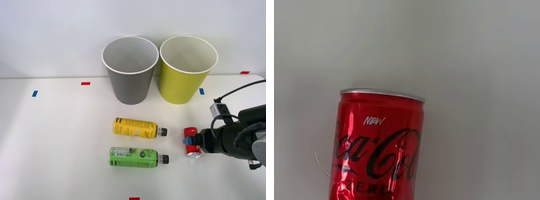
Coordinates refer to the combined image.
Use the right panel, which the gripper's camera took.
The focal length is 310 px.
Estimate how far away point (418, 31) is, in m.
0.21
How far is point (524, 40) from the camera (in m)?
0.20
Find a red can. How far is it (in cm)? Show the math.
Pixel: (373, 184)
Edges: (330, 180), (413, 189)
Size in the image = sqrt((413 - 330)^2 + (189 - 180)^2) = 83 px
Physical size ≈ 4.8 cm
Depth = focal length * physical size / size in the image = 310 * 4.8 / 83 = 17.9 cm
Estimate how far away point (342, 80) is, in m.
0.22
